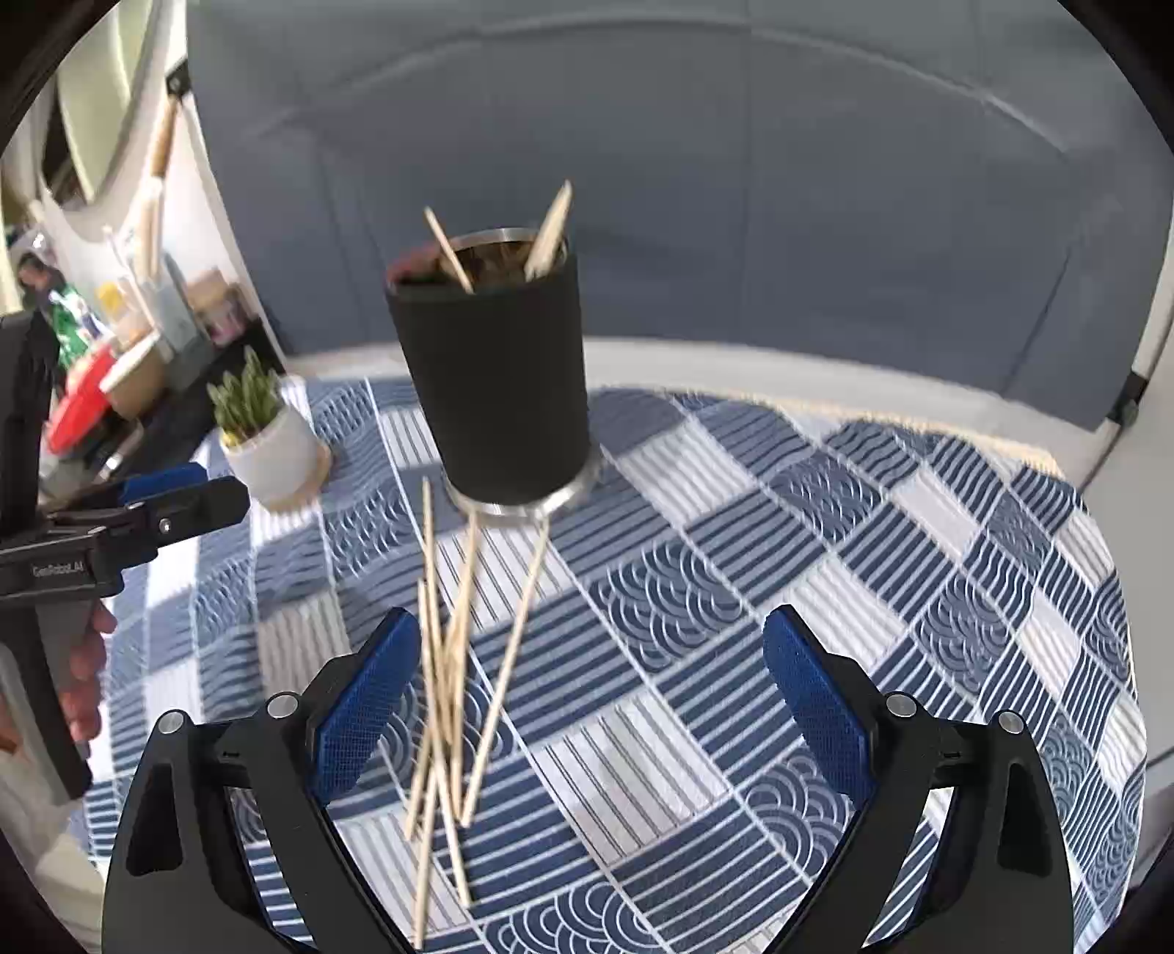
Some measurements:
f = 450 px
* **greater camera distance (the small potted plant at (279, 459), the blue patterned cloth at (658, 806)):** The small potted plant
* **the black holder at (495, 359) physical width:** 9.4 cm
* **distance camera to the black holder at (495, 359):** 21.0 cm
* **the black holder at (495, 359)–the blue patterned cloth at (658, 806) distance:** 23.0 cm
